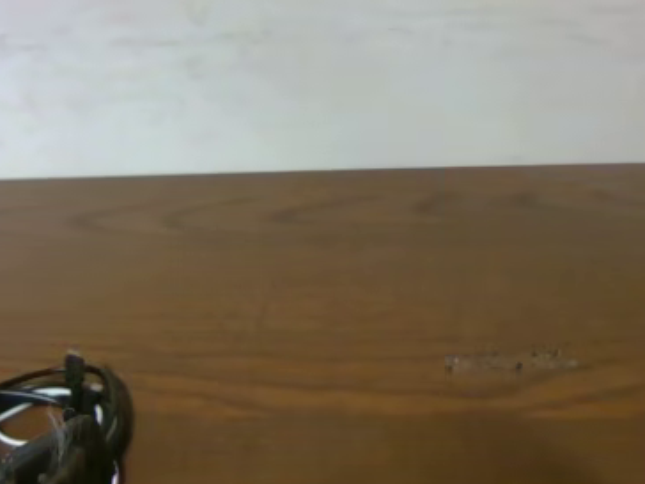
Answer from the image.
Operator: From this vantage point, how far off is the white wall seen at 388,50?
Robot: 560 millimeters
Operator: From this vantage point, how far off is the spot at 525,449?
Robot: 286 millimeters
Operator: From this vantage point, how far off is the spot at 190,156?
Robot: 646 millimeters
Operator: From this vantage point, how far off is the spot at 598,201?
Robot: 509 millimeters
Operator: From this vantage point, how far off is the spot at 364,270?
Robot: 448 millimeters
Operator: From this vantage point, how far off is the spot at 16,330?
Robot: 429 millimeters
